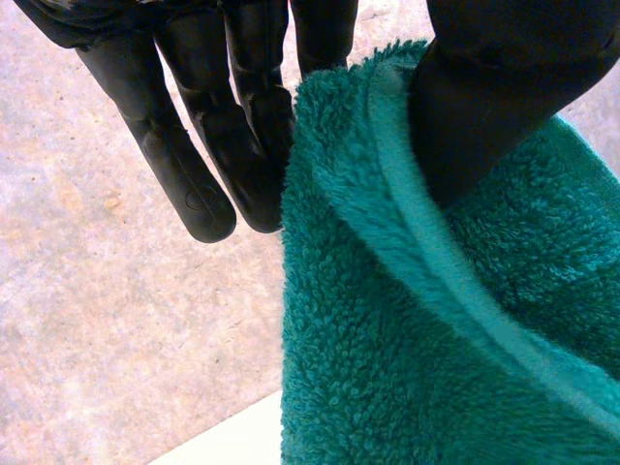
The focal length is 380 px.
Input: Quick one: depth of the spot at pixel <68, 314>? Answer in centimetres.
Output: 58.2 centimetres
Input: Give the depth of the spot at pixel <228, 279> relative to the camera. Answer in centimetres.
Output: 65.1 centimetres
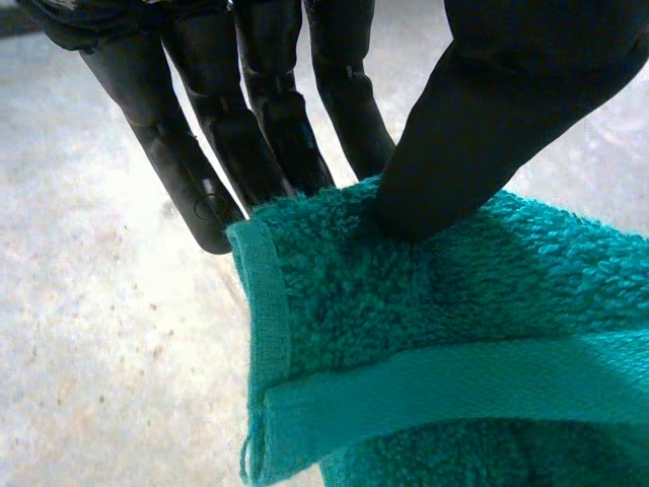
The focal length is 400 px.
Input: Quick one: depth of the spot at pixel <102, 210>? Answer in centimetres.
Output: 78.5 centimetres
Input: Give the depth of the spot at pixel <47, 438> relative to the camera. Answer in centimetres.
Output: 59.2 centimetres
